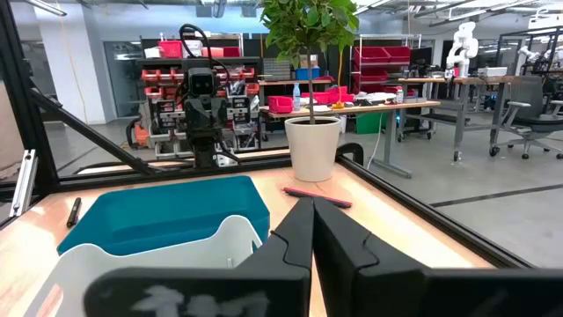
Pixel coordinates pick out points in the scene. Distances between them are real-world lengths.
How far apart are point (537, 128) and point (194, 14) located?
5484 millimetres

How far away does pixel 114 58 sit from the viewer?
196.04 inches

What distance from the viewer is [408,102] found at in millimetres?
2883

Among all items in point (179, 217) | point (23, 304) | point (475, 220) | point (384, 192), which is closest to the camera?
point (23, 304)

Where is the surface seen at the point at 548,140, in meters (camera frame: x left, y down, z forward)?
(-3.565, -0.257, 3.776)

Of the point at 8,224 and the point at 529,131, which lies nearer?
the point at 8,224

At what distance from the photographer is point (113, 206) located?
0.472 meters

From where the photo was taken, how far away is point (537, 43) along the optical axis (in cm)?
382.5

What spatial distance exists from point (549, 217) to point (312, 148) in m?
2.478

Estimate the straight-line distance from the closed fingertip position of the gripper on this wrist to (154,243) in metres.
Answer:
0.365

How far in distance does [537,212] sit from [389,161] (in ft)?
4.536

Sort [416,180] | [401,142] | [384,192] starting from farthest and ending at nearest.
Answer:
[401,142] → [416,180] → [384,192]

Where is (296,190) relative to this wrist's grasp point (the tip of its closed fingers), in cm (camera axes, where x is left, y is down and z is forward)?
(-1.9, 4.7, 49.7)

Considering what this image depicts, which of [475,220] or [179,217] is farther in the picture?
[475,220]

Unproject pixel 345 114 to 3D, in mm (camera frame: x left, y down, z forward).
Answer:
(-551, -402, 2509)

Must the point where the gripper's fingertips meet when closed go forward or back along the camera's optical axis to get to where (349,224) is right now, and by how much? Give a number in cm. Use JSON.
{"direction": "back", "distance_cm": 3.0}

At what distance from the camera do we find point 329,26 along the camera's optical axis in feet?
1.895

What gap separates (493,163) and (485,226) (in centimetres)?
170.6

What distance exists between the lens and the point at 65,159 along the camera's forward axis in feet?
11.328

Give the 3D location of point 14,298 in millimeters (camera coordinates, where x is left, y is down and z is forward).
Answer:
(320, 166, 336)

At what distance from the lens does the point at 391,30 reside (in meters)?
5.291

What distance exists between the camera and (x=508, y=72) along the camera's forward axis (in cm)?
365.5

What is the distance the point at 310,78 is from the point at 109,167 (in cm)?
59.7

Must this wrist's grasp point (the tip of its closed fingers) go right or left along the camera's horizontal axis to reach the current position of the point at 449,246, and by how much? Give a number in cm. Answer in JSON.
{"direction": "right", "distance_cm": 22.8}

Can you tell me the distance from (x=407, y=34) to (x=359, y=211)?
5558 mm

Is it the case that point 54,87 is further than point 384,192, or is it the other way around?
point 54,87

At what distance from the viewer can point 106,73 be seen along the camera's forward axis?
16.413 feet
